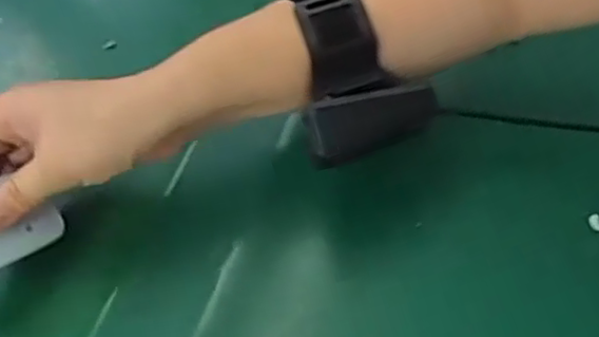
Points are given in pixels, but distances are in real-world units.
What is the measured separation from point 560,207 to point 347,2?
167 mm

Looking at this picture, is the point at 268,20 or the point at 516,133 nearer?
the point at 268,20

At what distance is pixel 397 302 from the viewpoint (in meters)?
0.37

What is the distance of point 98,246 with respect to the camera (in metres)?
0.42

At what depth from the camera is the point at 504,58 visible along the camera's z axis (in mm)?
390

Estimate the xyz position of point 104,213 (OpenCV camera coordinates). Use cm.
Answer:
(-11.3, 2.6, 42.1)

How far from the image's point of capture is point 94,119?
334mm

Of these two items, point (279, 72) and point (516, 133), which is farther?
point (516, 133)

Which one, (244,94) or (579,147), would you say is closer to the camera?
(244,94)

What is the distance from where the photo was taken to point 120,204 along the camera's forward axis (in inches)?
16.71

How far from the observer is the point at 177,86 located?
0.34 m

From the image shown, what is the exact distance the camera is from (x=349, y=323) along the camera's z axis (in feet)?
1.20

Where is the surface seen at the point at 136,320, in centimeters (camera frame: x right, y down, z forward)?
(-8.9, 8.3, 40.0)

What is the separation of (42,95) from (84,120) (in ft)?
0.09

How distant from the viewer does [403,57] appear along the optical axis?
36.0 centimetres

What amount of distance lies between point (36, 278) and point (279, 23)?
200 mm

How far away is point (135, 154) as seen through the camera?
34.9 centimetres

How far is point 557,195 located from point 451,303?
89 millimetres

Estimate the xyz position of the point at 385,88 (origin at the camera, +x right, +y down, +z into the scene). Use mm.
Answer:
(45, -42, 354)

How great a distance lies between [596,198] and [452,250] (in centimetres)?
8.7

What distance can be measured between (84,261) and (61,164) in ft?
0.30
